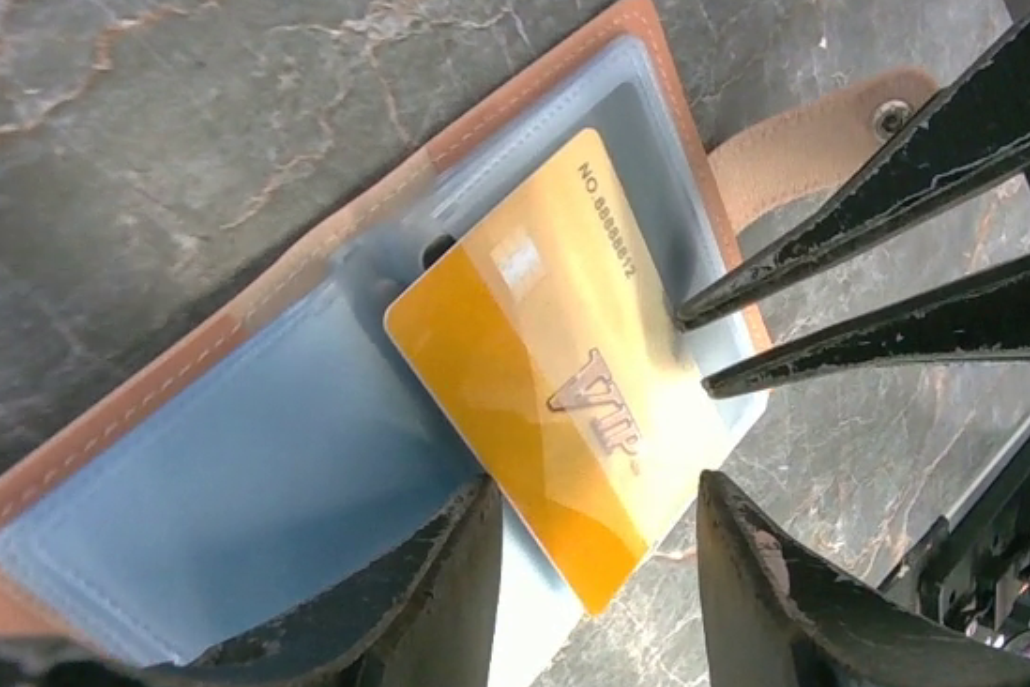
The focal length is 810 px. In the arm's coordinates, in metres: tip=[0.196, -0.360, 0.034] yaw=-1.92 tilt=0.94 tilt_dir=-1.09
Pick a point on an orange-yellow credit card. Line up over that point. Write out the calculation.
Orange-yellow credit card: pixel (531, 331)
Where the gripper would land: (565, 480)
Gap right in the picture ≈ -0.007 m
Gap up in the picture ≈ 0.029 m
Picture right, in the arm's axes = (cos(yaw), sin(yaw)) = (cos(-1.92), sin(-1.92)) = (-0.342, -0.940)
Picture up, in the arm's axes = (-sin(yaw), cos(yaw)) = (0.940, -0.342)
Move = gap right × picture right + gap up × picture up = -0.007 × (-0.342, -0.940) + 0.029 × (0.940, -0.342) = (0.030, -0.003) m
Target = tip + move = (0.196, -0.360) + (0.030, -0.003) = (0.226, -0.363) m
Distance to move = √(0.030² + (-0.003)²) = 0.030 m
Already lined up (within 0.02 m)? 0.030 ≥ 0.02, so no
